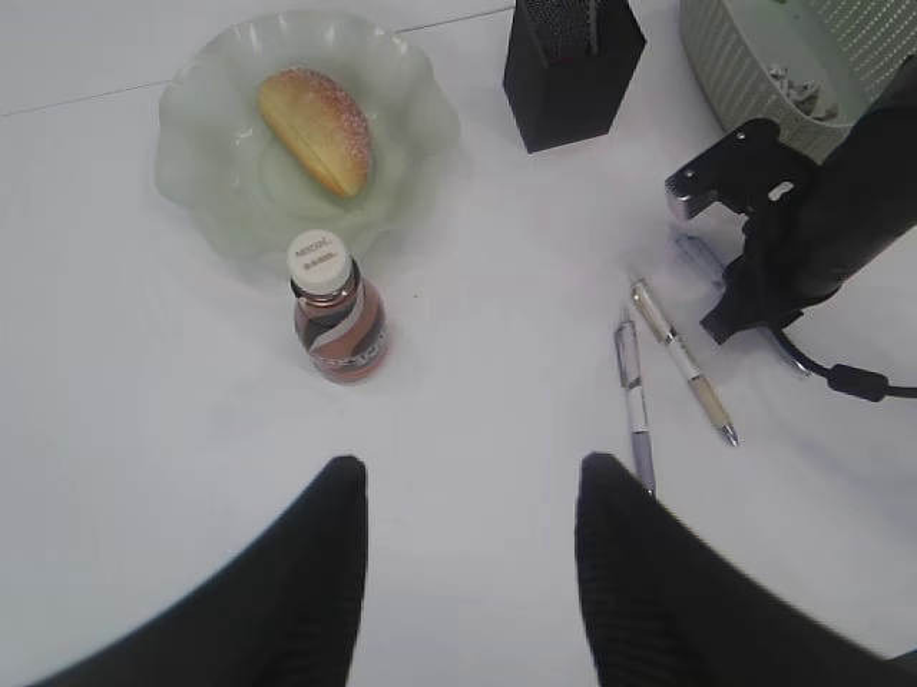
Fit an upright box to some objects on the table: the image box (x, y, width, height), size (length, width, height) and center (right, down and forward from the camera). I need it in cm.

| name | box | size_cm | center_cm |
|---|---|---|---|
| brown bottle | [288, 230, 99, 152] | [4.7, 4.7, 16.5] | [-7.2, -0.9, 43.8] |

